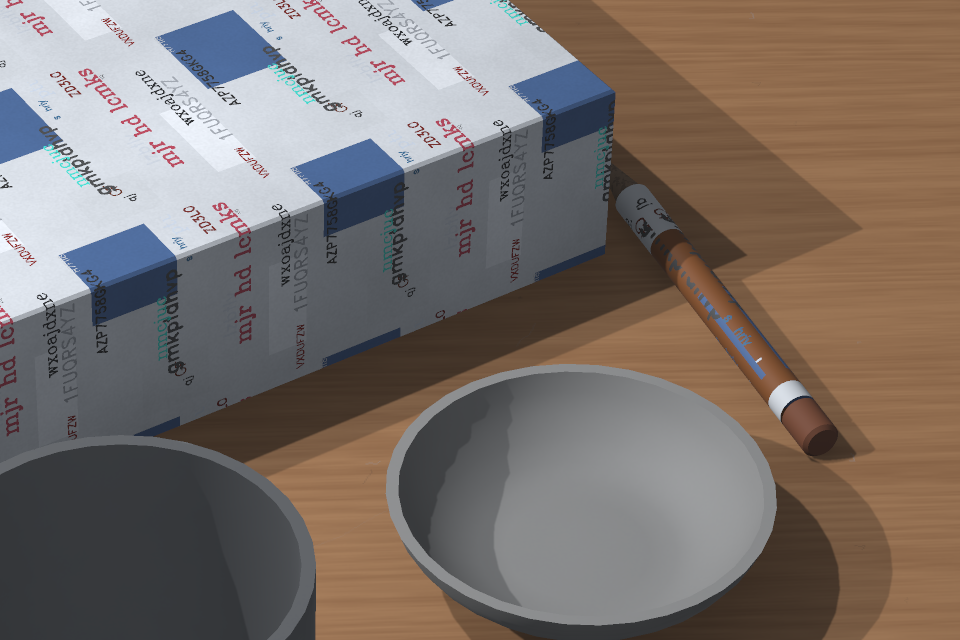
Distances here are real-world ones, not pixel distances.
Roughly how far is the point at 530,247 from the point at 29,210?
13.8 centimetres

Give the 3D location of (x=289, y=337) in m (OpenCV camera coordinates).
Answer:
(-0.048, 0.004, 1.004)

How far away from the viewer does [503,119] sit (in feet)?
3.322

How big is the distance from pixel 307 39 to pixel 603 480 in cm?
14.6

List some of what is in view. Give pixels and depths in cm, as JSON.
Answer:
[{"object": "bowl", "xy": [580, 500], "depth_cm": 97.7}]

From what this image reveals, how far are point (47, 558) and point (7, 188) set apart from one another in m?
0.151

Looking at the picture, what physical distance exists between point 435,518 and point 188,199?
0.330 feet

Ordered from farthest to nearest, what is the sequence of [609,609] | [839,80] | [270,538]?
[839,80], [609,609], [270,538]

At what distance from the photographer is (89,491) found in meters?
0.853

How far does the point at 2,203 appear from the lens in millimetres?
979

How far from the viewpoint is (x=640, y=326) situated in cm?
103.6

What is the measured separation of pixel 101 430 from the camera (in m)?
0.983

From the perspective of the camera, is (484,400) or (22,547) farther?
(484,400)

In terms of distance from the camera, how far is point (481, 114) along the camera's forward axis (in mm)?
1014

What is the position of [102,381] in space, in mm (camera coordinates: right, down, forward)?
(-92, 15, 974)

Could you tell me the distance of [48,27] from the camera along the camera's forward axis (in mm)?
1037

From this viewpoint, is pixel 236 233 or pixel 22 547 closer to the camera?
pixel 22 547

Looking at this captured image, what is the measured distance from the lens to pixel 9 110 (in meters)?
1.008
